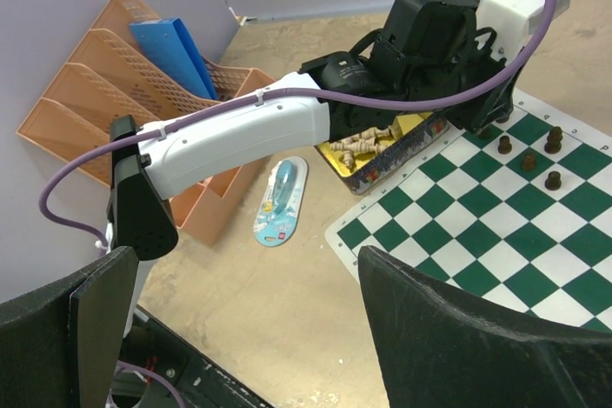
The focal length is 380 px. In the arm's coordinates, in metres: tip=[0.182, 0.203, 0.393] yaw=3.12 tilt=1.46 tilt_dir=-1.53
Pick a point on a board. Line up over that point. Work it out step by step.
Board: at (508, 238)
Spot straight below the gripper: (424, 375)
Offset right in the image ≈ 0.127 m
Offset up in the image ≈ 0.140 m
Image right, in the arm's axes = (cos(yaw), sin(yaw)) = (cos(3.12), sin(3.12)) = (-1.000, 0.022)
Image up, in the arm's axes = (-sin(yaw), cos(yaw)) = (-0.022, -1.000)
Move = offset right × image right + offset up × image up = 0.127 × (-1.000, 0.022) + 0.140 × (-0.022, -1.000) = (-0.130, -0.137) m
New position = tip + move = (0.182, 0.203) + (-0.130, -0.137) = (0.052, 0.066) m
Distance to move = √((-0.130)² + (-0.137)²) = 0.189 m
Lined up to begin with (within 0.02 m)? 0.189 ≥ 0.02, so no
